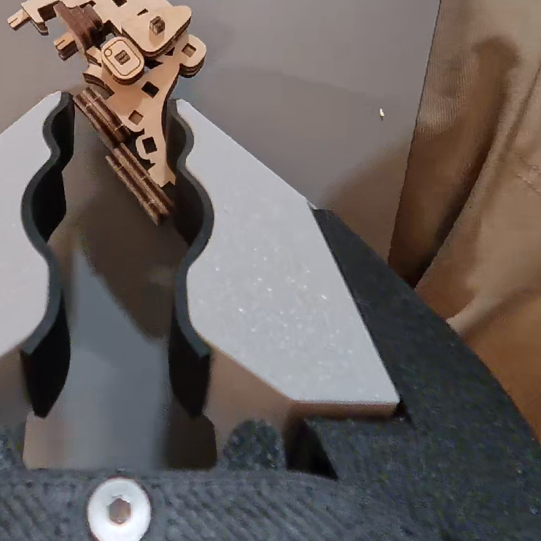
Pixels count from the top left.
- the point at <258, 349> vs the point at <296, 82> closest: the point at <258, 349>
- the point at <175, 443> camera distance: 156 mm
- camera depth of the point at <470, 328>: 255 mm
